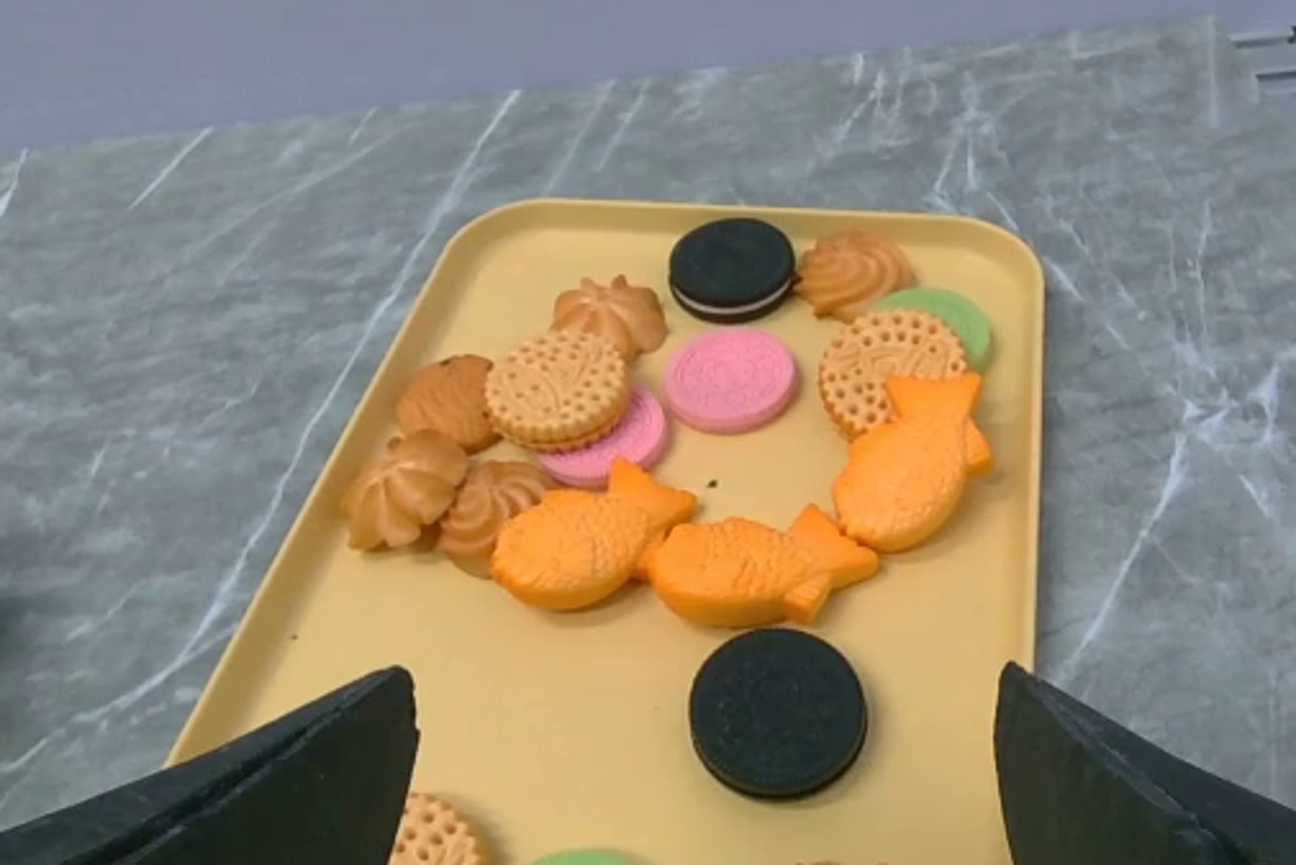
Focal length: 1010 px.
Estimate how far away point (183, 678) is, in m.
0.297
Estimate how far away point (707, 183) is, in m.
0.417
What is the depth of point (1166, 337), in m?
0.344
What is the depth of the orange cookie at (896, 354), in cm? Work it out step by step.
Physical size ≈ 4.6 cm
Edge pixels: (822, 398), (946, 326)
Apparent size = √((946 − 822)² + (398 − 326)²) = 143 px
Depth = focal length × physical size / apparent size = 1010 × 4.6 / 143 = 32.5 cm
